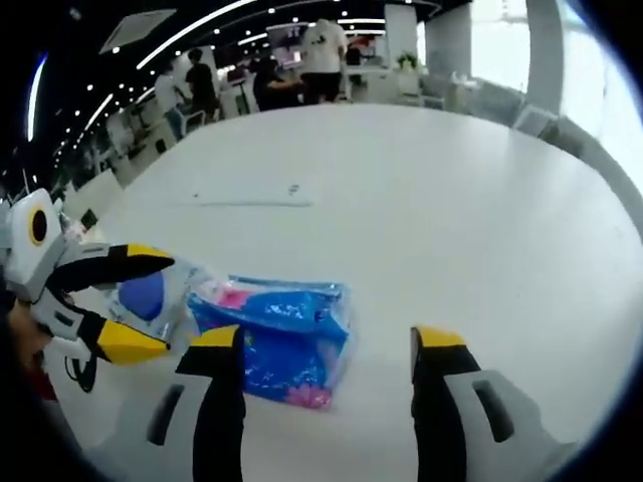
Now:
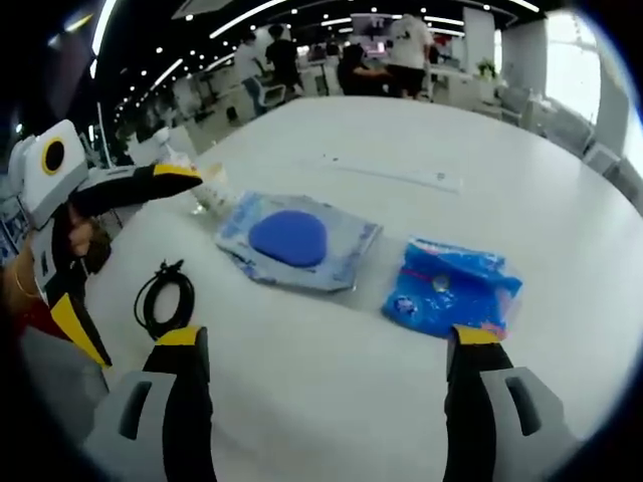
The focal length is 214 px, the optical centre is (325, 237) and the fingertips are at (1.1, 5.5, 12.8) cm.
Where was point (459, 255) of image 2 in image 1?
[278, 294]
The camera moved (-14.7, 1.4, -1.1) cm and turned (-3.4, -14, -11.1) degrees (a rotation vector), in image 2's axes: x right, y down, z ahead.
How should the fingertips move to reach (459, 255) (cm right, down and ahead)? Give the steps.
In image 1: (278, 294)
Lens distortion: too large to triangulate
Depth ≈ 20.5 cm
Right of the camera ≈ 15.0 cm
Down from the camera ≈ 2.1 cm
From the fingertips = (right, down, depth) − fingertips = (15.0, 2.1, 20.5) − (1.1, 5.5, 12.8) = (13.9, -3.4, 7.7) cm
Would the fingertips close on that exact spot? no
